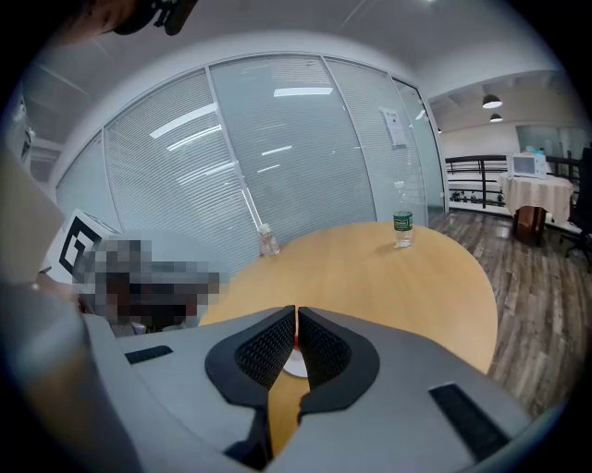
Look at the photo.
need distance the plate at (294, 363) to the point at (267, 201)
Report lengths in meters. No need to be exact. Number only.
0.93
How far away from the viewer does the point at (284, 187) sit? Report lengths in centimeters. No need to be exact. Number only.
98
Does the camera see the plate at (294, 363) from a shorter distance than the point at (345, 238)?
yes
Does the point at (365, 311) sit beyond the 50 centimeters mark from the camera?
no
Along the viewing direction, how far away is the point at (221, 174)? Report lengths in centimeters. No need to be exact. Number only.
83
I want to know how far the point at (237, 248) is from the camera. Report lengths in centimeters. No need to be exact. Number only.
96
